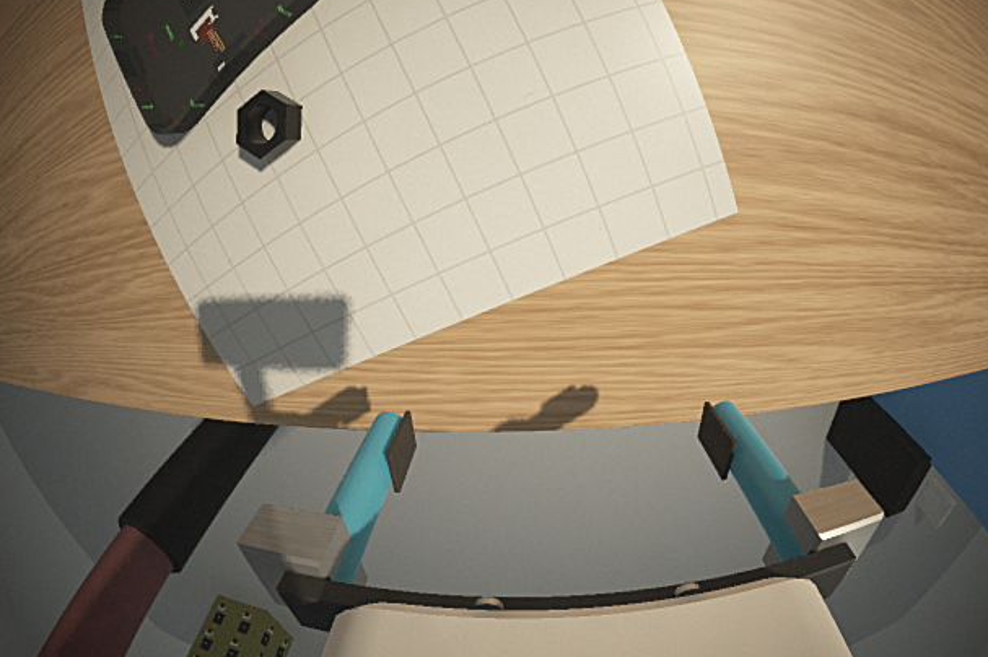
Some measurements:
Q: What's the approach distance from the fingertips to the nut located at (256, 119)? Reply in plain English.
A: For the fingertips to be even with the nut located at (256, 119), the arm must advance 1.9 inches.
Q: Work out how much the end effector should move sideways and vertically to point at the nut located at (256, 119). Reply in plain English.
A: The sideways and vertical offset from the gripper's axis to the nut located at (256, 119) is 4.9 inches left and 4.2 inches up.
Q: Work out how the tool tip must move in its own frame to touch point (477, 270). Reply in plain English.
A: Along the gripper's own axes, point (477, 270) is offset from the fingertips by 1.2 inches left, 1.4 inches up and 2.3 inches forward.
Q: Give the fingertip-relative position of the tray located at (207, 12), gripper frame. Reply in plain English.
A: My fingers reach the tray located at (207, 12) once I move 6.2 inches left, 6.6 inches up and 1.9 inches forward.
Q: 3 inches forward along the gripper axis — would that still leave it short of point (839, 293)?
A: No
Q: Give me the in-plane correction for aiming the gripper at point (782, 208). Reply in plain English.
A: Relative to where the gripper currently aims, point (782, 208) lies 4.1 inches right and 2.7 inches up.
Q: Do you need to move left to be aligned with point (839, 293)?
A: No
